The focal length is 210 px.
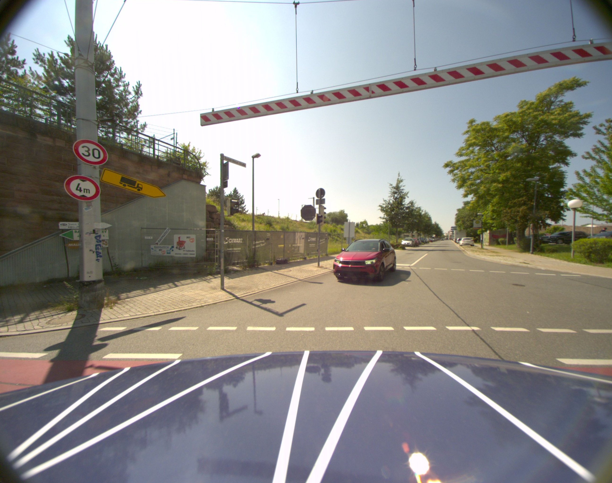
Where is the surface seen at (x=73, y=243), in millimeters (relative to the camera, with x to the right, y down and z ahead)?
(-8688, -19, 8000)

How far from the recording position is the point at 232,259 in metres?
10.3

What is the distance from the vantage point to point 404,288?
747 centimetres

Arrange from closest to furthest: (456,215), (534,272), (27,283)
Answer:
(27,283) → (534,272) → (456,215)

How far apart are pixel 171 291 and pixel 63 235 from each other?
4517mm

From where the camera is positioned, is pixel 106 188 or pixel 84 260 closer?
pixel 106 188

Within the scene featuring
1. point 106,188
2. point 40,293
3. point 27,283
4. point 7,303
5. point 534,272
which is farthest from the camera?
point 534,272

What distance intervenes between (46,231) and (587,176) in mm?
28041

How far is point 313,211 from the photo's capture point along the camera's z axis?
1260 centimetres

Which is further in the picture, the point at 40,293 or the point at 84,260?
the point at 84,260

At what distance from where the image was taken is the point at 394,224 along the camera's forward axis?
30813 mm

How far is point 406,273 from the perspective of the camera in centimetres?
1050

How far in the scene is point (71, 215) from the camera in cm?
830

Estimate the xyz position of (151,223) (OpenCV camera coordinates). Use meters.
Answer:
(-7.70, -1.00, 10.62)

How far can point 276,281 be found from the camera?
882 centimetres

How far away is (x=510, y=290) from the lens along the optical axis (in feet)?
22.8

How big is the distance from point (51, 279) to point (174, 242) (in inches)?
181

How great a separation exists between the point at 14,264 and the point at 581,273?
21297 mm

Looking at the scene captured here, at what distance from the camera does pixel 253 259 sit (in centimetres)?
1141

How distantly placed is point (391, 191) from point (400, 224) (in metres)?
4.84

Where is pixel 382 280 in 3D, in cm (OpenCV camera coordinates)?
(285, 140, 815)

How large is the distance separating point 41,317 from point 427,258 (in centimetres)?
1983

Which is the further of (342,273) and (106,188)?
(342,273)
